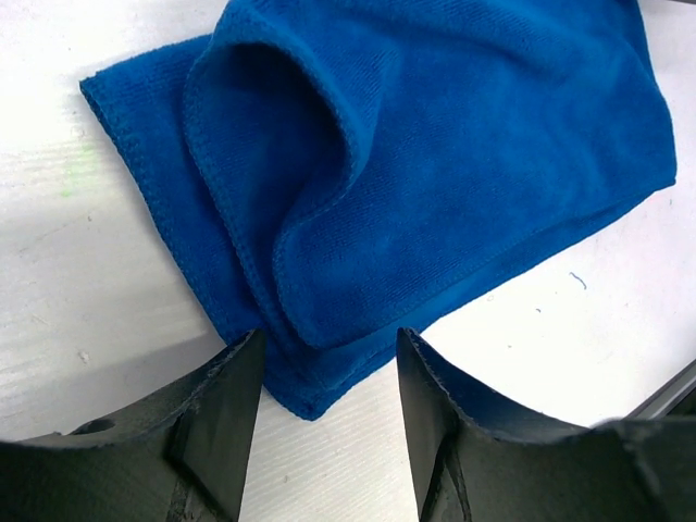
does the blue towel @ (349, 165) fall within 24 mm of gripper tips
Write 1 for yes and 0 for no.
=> 0
